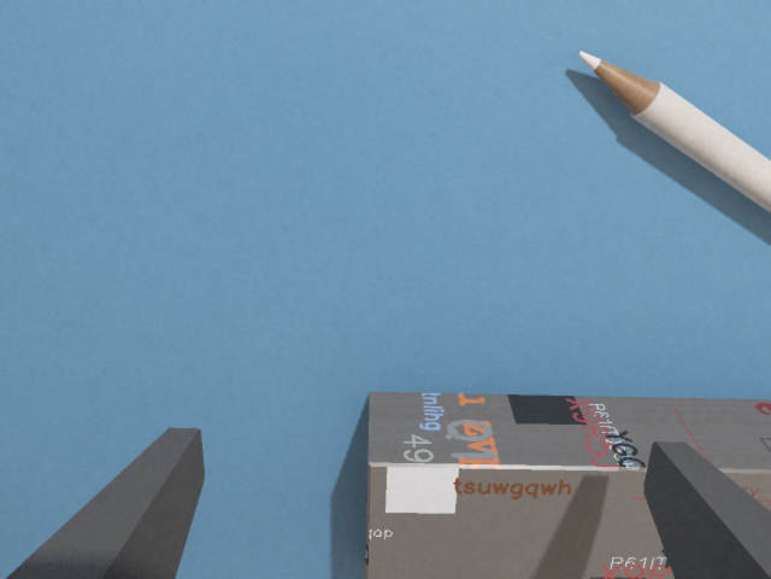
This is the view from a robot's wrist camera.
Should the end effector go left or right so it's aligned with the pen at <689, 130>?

right

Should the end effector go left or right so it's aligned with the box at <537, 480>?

right

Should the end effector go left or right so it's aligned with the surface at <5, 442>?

left

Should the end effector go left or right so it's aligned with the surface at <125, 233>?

left

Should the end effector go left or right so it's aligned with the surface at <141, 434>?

left

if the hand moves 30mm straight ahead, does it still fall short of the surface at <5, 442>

Yes

